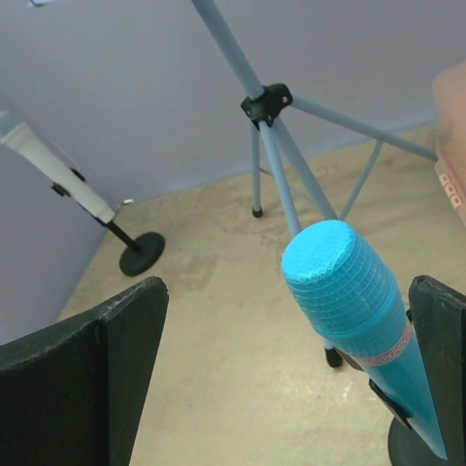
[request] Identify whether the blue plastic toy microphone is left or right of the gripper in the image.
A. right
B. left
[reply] A
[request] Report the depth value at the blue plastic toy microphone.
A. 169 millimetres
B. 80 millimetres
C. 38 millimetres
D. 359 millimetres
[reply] A
